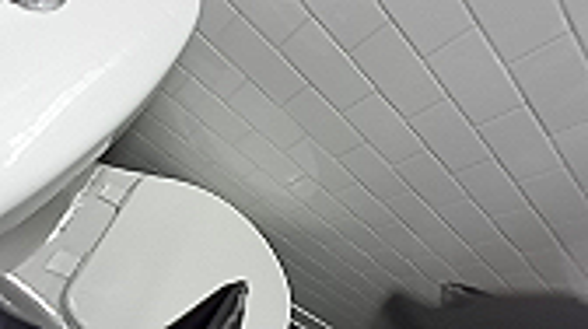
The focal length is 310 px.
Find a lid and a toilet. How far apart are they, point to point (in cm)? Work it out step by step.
Lid: at (180, 246), depth ~ 62.9 cm
Toilet: at (124, 243), depth ~ 57.7 cm
Difference across the image ~ 8.8 cm
Depth difference = 62.9 - 57.7 = 5.2 cm
Distance = sqrt(difference across the image**2 + depth difference**2) = sqrt(8.8**2 + 5.2**2) = 10.2 cm
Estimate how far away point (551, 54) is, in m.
0.405
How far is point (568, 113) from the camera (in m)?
0.449
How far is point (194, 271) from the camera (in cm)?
62.7
